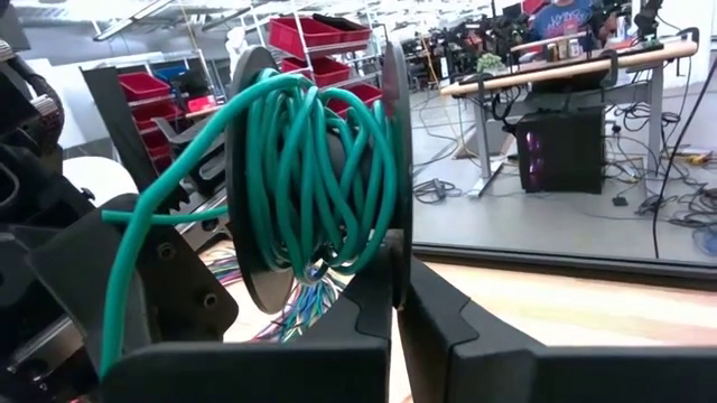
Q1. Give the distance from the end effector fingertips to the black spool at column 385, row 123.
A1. 42 millimeters

